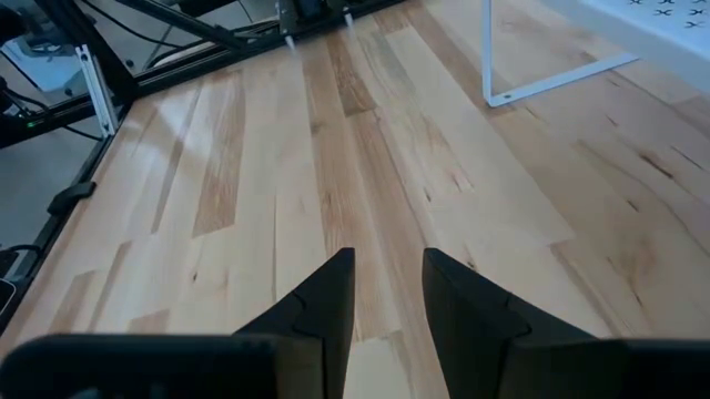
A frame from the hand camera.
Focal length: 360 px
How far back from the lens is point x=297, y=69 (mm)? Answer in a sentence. The depth of point x=297, y=69 is 541 millimetres.
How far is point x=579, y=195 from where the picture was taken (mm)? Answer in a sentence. The distance between the camera and point x=579, y=195 comes out to 263 millimetres.
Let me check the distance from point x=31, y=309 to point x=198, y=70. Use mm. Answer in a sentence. The direct distance between point x=31, y=309 and point x=198, y=70 works out to 445 millimetres.
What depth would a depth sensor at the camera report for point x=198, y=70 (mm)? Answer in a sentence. Relative to the camera, point x=198, y=70 sits at a depth of 633 millimetres.
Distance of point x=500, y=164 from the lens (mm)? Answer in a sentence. Measured from the camera, point x=500, y=164 is 304 millimetres away.
